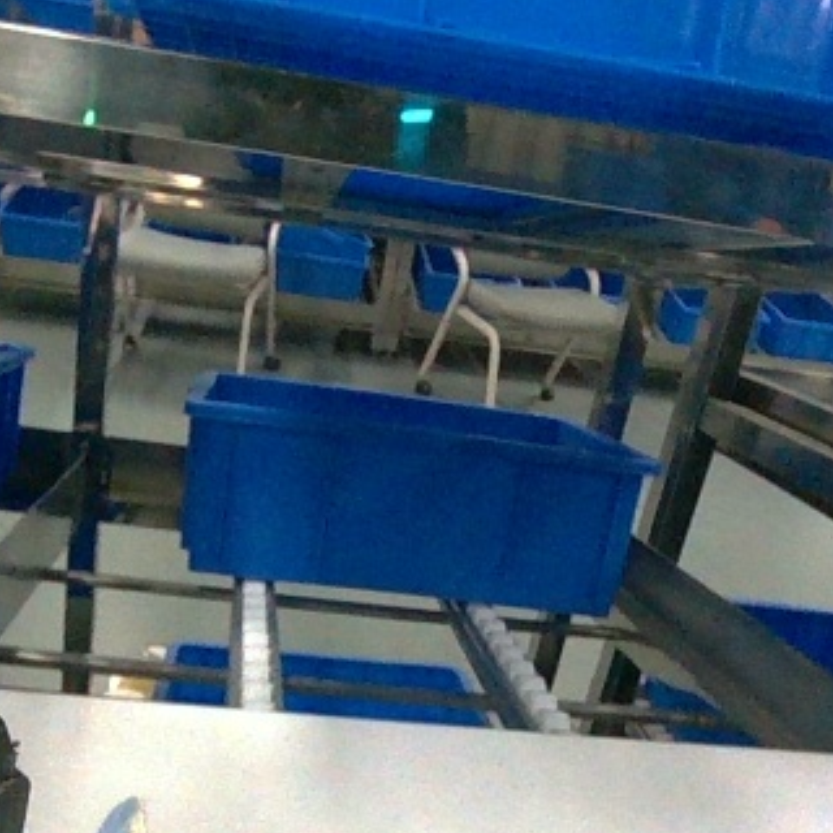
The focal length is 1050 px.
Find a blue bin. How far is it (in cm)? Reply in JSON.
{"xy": [316, 482], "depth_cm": 102.1}
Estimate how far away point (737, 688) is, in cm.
94.0
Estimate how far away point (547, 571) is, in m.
1.075
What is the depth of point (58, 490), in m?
1.094
